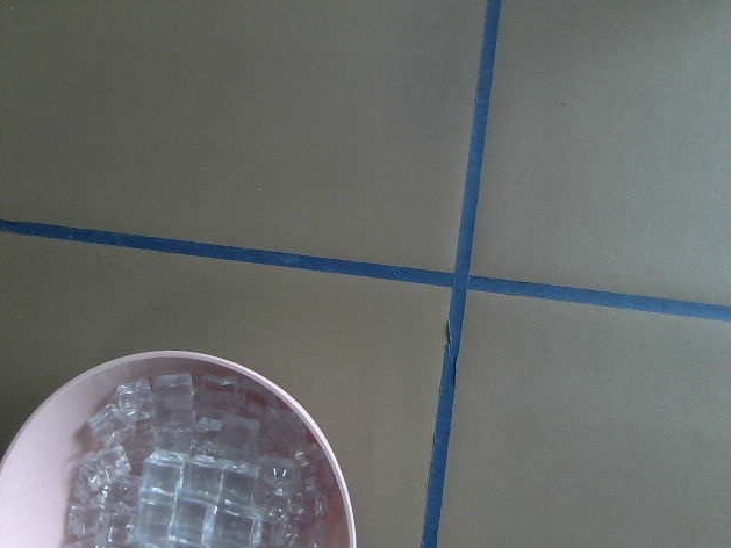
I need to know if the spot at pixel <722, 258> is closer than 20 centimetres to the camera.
No.
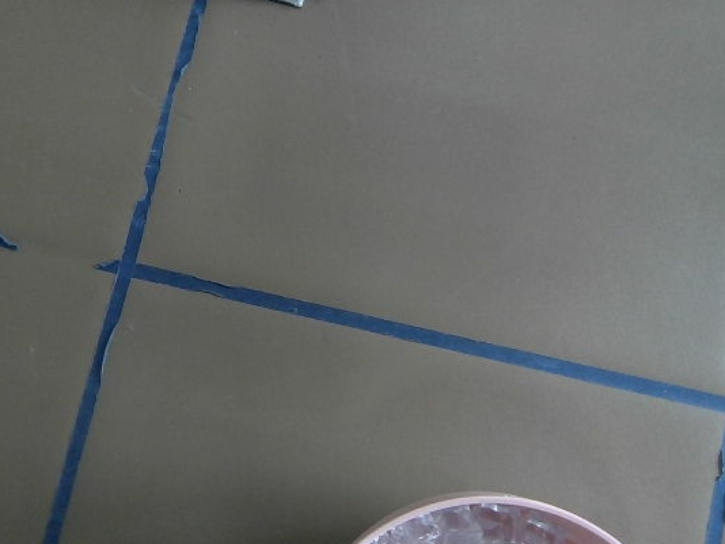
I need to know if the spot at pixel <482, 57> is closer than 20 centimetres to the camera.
No.
